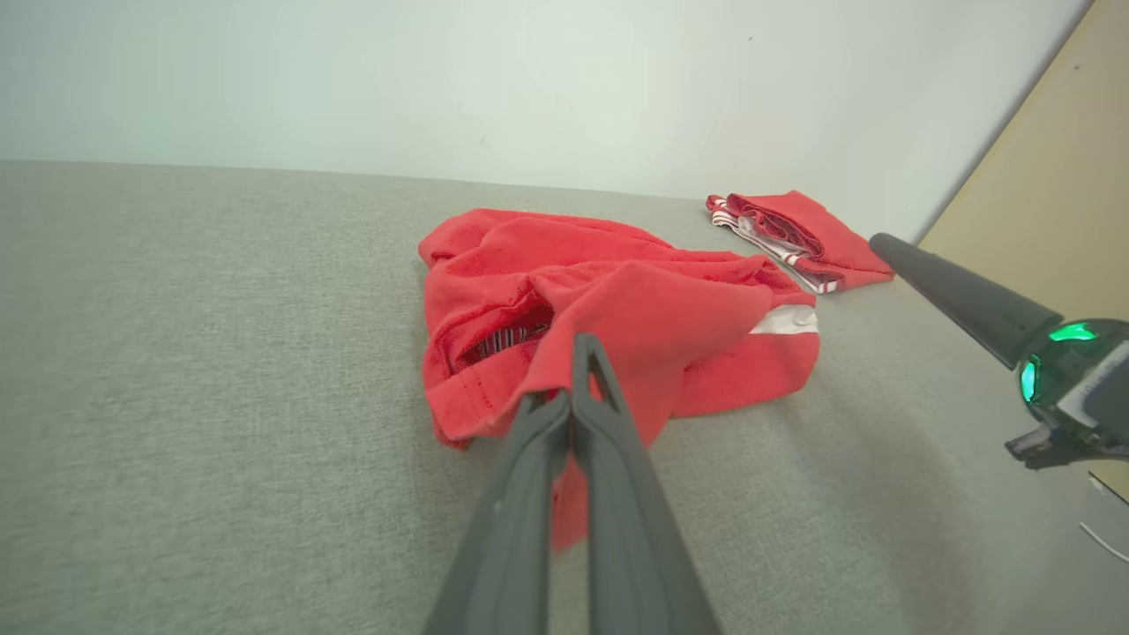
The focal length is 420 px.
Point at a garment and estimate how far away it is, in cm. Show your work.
Position in the image: (786, 223)
Edges: (738, 194), (869, 283)
Apparent size = √((869 - 738)² + (283 - 194)²) = 158 px
True size ≈ 17.0 cm
Distance from the camera = focal length · true size / apparent size = 420 · 17.0 / 158 = 45.2 cm
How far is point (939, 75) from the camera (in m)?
0.805
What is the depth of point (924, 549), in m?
0.219
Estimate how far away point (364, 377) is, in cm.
20.1
